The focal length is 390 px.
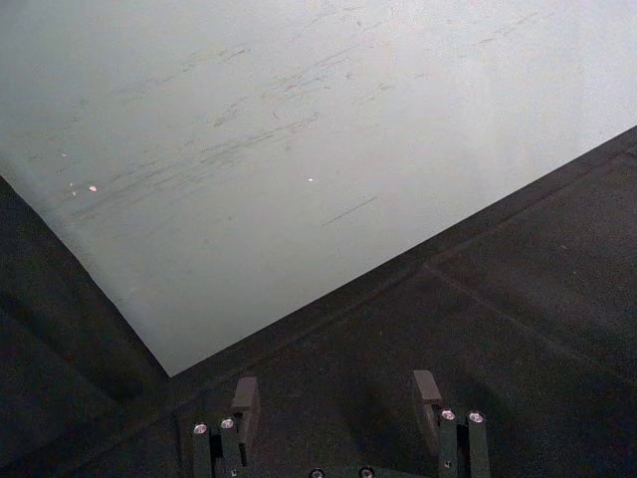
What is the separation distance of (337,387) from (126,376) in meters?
0.460

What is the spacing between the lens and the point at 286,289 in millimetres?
749

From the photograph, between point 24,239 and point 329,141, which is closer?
point 24,239

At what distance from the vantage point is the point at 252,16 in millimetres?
594

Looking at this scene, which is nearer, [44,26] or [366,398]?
[366,398]

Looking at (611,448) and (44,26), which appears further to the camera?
(44,26)

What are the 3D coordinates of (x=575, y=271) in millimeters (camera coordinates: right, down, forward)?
(221, 33, 335)

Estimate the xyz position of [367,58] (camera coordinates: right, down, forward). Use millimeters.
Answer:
(82, -301, 672)

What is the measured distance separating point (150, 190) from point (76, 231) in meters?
0.128

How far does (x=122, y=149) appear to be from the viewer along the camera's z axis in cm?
58.9

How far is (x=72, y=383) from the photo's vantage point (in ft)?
1.834

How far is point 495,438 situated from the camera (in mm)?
242

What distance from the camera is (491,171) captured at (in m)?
0.835

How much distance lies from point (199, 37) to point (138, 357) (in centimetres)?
51.3

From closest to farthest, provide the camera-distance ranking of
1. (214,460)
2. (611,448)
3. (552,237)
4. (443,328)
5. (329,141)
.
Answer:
(214,460)
(611,448)
(443,328)
(552,237)
(329,141)

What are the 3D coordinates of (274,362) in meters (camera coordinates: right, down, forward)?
(-0.043, 0.121, 0.364)

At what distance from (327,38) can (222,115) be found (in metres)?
0.215

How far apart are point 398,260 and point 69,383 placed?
49.9cm

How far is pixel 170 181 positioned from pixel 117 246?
135 mm

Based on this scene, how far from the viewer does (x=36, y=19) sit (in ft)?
1.675

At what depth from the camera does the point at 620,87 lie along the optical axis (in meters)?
0.890

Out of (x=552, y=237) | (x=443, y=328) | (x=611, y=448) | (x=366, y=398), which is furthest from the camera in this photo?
(x=552, y=237)

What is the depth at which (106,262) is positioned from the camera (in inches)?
24.79
